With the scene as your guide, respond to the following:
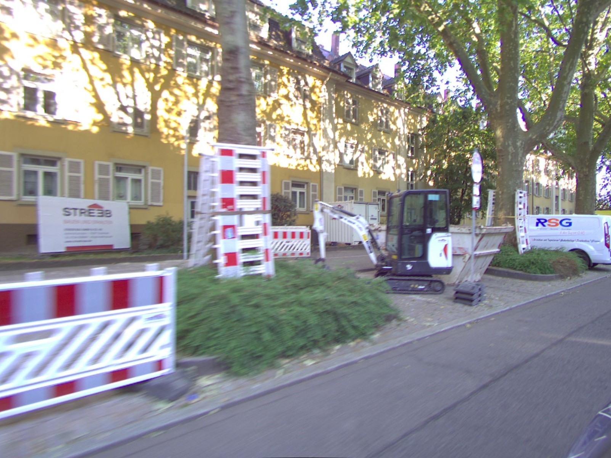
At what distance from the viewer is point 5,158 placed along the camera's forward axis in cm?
1296

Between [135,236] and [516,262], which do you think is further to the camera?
[135,236]

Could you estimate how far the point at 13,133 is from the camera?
517 inches

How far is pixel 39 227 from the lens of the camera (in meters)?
11.8

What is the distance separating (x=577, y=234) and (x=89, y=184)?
18303 millimetres

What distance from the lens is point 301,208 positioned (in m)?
21.7

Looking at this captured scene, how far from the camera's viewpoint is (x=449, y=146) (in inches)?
1123

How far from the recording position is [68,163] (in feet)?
46.4

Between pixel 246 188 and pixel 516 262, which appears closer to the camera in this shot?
pixel 516 262

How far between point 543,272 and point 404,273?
15.8ft

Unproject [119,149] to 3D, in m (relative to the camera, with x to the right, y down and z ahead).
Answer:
(-7.53, -3.09, 15.34)

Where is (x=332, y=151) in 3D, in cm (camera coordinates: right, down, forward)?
(166, -452, 2299)

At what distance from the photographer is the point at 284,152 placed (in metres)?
20.6

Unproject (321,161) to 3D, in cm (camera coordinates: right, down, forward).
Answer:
(96, -386, 2240)

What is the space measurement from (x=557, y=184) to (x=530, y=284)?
4976cm

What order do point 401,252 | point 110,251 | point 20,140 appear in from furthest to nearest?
point 110,251 > point 20,140 > point 401,252

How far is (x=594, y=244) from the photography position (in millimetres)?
13319

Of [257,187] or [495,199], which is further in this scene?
[257,187]

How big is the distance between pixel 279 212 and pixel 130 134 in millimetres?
7056

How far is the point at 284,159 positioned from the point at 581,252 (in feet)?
45.5

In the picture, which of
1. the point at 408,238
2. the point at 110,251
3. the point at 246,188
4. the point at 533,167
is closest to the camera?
the point at 408,238

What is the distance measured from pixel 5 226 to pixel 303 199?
1379 cm

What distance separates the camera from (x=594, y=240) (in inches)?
524
